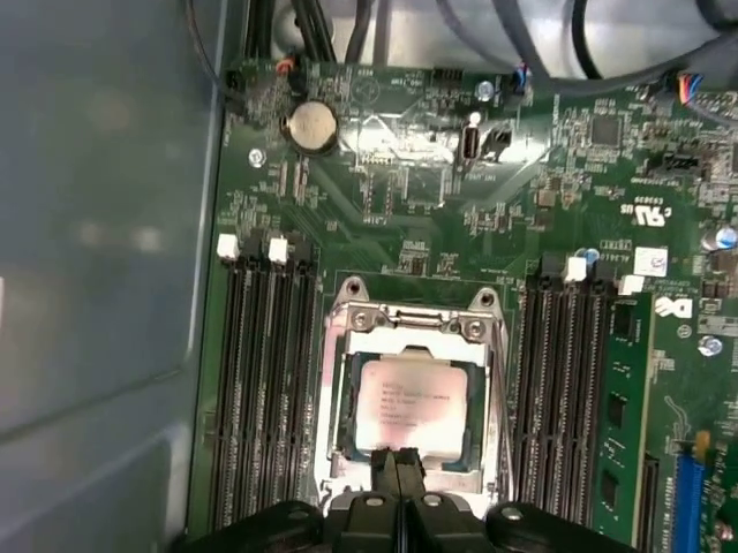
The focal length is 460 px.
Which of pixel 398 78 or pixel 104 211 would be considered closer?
pixel 104 211

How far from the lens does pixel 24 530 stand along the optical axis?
0.11m

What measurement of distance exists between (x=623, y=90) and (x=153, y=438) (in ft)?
0.76

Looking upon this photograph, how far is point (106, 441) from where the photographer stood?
13.7cm

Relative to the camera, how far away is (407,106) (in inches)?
7.66

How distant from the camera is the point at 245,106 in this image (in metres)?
0.20

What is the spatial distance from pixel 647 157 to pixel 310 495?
200 millimetres

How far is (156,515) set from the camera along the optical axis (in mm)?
177

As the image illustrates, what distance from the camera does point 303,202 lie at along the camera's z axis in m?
0.20

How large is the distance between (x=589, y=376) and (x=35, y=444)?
0.610 feet

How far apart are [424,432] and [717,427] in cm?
12.1

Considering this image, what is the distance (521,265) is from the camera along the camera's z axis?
0.626 ft

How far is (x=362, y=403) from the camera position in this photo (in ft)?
0.60

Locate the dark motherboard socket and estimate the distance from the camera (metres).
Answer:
(344,346), 0.189 metres

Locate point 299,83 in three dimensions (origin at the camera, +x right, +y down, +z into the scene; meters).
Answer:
(-0.028, -0.083, 0.190)

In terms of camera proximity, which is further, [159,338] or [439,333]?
[439,333]

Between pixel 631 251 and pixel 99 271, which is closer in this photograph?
pixel 99 271

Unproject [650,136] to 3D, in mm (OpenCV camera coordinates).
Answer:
(119, -61, 189)

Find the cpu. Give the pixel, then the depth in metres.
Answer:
(409, 398), 0.183 metres
